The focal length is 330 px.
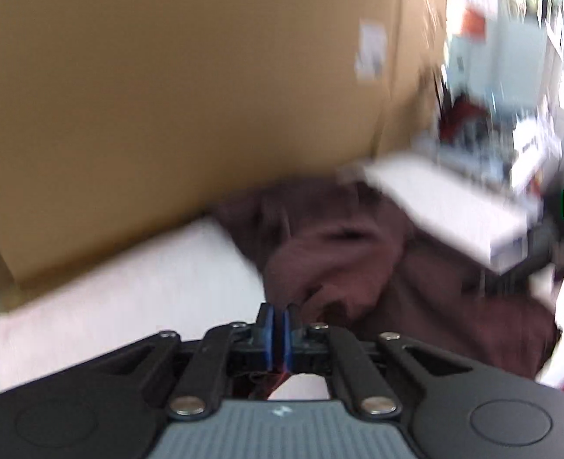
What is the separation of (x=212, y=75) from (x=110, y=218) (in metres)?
0.216

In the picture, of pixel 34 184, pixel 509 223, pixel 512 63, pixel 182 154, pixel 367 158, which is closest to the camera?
pixel 34 184

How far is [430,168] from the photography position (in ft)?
2.110

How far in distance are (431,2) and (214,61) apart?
54.6 cm

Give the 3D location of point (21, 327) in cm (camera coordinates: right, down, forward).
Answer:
(-28.4, 10.6, 25.9)

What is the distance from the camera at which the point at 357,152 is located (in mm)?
614

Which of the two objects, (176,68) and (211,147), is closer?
(176,68)

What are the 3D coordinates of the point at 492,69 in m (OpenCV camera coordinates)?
(0.784, -0.598, 0.916)

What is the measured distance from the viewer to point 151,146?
0.355 meters

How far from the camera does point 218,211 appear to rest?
40.9cm

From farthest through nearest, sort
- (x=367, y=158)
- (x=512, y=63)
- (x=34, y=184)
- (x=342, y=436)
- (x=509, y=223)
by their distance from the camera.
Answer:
(x=512, y=63) → (x=367, y=158) → (x=509, y=223) → (x=34, y=184) → (x=342, y=436)

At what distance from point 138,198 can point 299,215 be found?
21.0 cm

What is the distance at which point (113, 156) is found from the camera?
13.03 inches

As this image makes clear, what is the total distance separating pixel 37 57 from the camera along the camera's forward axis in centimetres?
21.8

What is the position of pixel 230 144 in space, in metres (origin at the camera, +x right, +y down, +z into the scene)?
(-0.070, -0.114, 0.428)

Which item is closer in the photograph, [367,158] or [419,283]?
[419,283]

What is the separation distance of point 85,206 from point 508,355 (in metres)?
0.498

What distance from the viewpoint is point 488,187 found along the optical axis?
610 mm

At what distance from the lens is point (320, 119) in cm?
50.4

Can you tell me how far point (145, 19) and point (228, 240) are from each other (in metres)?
0.287

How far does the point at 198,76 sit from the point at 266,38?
0.341 feet

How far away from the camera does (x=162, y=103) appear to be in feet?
1.095

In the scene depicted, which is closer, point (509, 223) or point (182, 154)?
point (182, 154)
